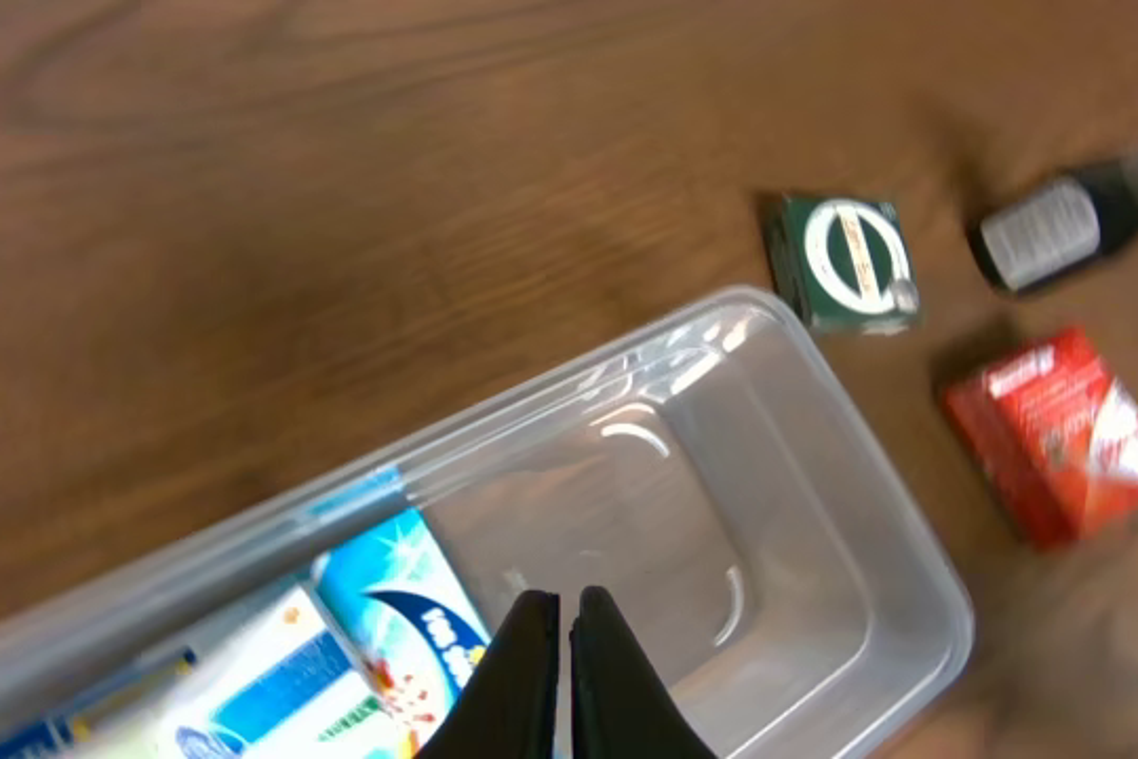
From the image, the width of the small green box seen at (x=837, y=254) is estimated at 6 centimetres.
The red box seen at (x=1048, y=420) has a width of 7 centimetres.
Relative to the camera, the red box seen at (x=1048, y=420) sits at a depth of 30 centimetres.
